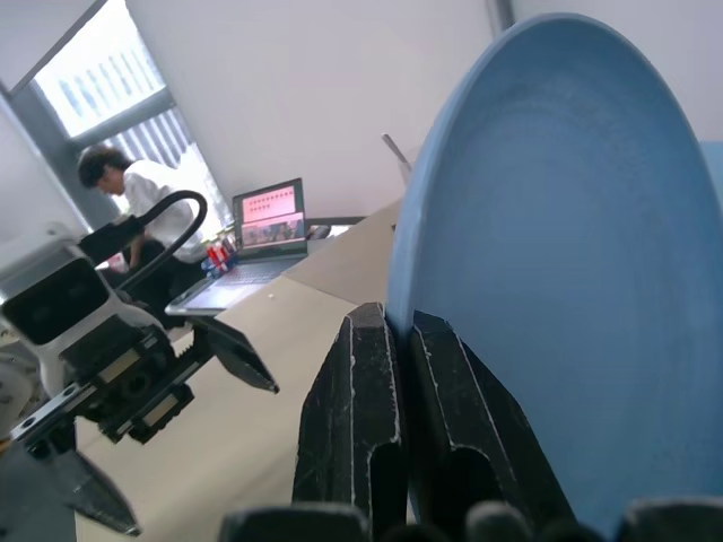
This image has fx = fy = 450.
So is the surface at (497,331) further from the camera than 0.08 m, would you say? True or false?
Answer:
true
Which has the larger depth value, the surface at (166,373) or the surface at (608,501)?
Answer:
That's the surface at (166,373).
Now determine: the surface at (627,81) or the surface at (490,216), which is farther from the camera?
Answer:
The surface at (627,81), it's more distant.
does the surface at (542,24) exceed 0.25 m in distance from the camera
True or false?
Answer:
false
